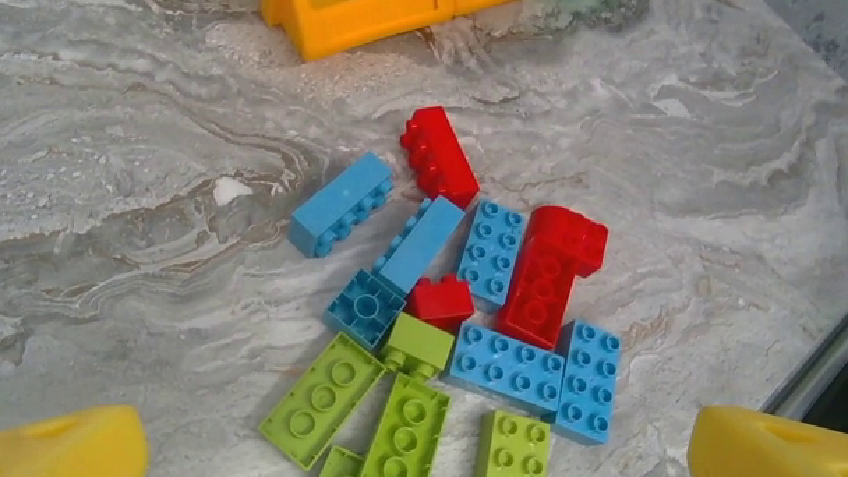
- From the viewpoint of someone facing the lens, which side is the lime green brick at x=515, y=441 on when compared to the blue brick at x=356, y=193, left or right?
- left
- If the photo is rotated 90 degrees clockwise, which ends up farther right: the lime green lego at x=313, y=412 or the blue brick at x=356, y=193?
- the blue brick
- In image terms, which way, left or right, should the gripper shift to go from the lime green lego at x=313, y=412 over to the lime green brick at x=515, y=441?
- right
